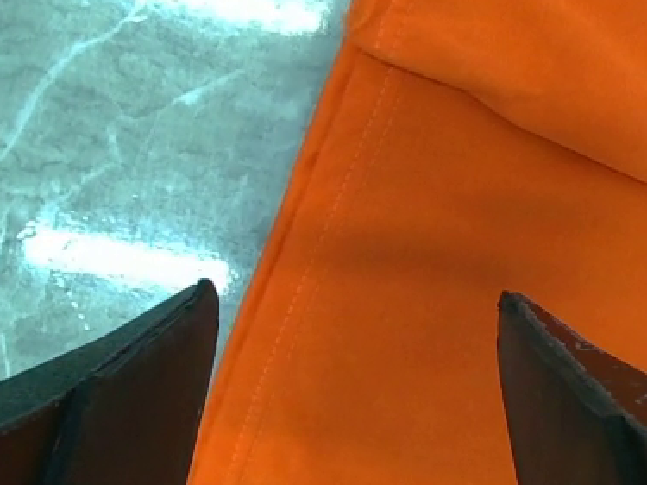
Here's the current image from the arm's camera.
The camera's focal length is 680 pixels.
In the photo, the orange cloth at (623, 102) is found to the right of the gripper.
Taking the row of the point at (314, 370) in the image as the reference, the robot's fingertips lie above it.
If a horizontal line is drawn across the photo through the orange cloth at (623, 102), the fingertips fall below it.
